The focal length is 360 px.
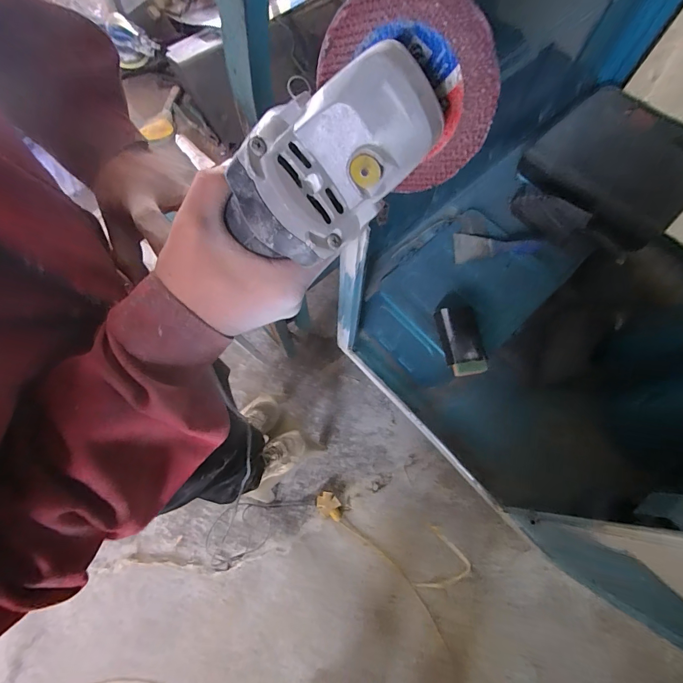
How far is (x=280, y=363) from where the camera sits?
162.9 centimetres

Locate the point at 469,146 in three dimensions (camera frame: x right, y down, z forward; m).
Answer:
(0.069, -0.106, 0.196)

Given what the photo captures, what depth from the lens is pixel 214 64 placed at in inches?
40.17

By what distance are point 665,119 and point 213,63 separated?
1.341 meters

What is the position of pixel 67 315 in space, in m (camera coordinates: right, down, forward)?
(-0.173, -0.016, 0.228)

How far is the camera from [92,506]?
21.9cm

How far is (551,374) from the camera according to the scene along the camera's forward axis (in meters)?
1.111

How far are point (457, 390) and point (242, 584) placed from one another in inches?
41.31

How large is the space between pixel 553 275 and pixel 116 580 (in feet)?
5.817

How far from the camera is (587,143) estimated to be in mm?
1009

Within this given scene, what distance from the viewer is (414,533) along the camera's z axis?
4.585ft

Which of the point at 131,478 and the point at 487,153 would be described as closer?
the point at 131,478

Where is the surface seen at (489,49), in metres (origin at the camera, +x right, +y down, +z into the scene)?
(0.068, -0.135, 0.167)

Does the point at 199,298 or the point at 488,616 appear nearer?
the point at 199,298

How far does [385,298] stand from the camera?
927 millimetres

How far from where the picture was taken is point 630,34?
105.7 centimetres

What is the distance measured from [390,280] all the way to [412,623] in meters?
1.200

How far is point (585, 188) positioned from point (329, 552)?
1464 mm

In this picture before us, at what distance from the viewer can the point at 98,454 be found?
0.213 metres

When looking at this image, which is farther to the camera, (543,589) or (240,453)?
(543,589)

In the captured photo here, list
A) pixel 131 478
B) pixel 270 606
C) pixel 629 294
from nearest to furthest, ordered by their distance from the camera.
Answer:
pixel 131 478, pixel 629 294, pixel 270 606

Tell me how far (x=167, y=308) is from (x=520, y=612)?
5.297 feet

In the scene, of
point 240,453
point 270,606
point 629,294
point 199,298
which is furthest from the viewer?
point 270,606
